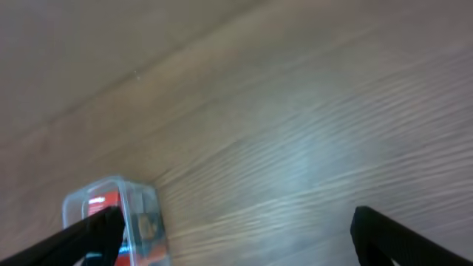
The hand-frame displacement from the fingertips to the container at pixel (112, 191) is 21.7 cm left, 20.0 cm down and 26.6 cm forward.
